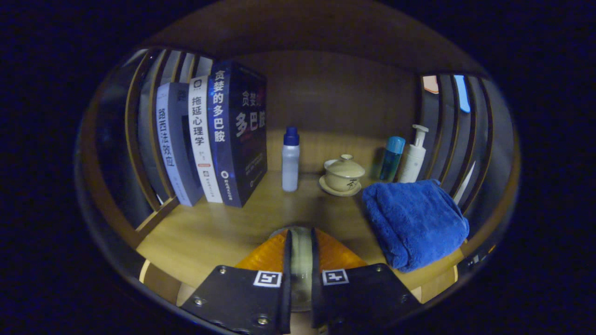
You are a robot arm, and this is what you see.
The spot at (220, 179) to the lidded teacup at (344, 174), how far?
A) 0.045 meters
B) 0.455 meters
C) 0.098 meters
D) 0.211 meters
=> D
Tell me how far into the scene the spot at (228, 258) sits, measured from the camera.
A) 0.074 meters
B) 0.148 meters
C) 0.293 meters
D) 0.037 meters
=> B
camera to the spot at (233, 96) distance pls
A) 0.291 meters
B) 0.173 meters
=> B
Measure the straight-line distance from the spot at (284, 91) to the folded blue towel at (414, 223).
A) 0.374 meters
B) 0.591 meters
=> A
